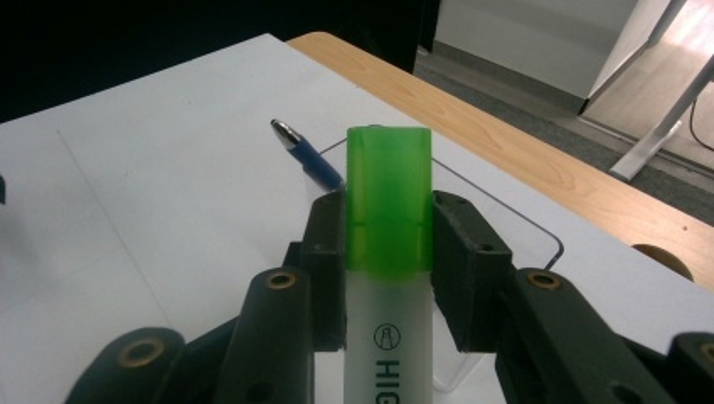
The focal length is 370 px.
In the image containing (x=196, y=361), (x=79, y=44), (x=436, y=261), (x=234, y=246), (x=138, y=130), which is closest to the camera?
(x=196, y=361)

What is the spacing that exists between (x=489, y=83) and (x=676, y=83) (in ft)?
2.781

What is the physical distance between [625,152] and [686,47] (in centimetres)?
108.6

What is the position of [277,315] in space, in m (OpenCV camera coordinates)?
(-0.013, 0.019, 0.061)

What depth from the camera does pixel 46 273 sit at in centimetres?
27.2

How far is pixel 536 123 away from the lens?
143.3 centimetres

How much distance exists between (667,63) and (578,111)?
2.468 ft

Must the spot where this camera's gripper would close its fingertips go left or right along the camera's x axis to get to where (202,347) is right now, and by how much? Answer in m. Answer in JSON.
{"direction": "left", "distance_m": 0.035}

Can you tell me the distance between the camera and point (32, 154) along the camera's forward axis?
36.0 cm

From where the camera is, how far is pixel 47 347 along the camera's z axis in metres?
0.235

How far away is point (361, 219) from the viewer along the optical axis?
0.297ft

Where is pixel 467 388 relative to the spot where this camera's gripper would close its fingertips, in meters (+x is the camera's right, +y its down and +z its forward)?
(0.058, 0.106, 0.107)

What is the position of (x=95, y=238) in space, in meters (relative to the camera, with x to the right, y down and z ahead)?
(-0.211, 0.030, 0.294)

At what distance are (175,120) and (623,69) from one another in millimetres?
1994

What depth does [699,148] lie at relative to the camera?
132.6 centimetres

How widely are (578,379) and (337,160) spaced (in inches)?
7.14

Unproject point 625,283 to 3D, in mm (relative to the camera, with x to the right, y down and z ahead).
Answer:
(198, 61, 267)

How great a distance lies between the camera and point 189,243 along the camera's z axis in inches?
11.47

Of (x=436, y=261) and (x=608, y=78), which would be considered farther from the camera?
(x=608, y=78)

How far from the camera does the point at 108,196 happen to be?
325 mm

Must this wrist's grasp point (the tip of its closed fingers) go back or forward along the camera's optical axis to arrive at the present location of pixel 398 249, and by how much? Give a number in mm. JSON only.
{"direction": "back", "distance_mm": 22}

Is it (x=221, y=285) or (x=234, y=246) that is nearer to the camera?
(x=221, y=285)

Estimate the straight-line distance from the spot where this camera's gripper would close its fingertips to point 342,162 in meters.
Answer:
0.113

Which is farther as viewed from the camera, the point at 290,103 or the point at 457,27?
the point at 457,27

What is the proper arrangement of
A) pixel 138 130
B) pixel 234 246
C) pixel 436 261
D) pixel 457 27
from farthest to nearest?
pixel 457 27, pixel 138 130, pixel 234 246, pixel 436 261

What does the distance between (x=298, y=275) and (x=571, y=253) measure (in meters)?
0.280

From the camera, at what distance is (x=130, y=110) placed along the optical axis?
1.345 feet
